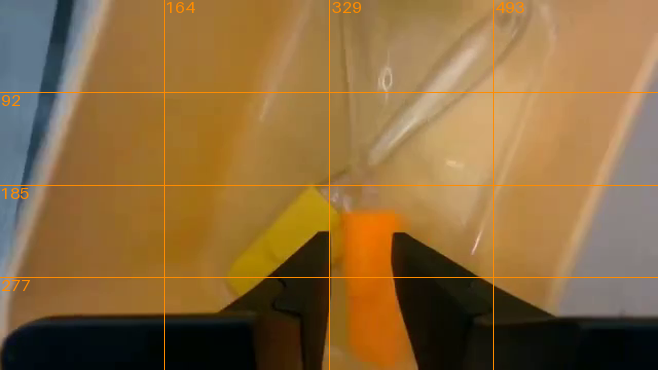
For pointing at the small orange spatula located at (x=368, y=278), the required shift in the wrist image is down.
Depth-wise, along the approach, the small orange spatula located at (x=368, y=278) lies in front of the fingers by 1 centimetre.
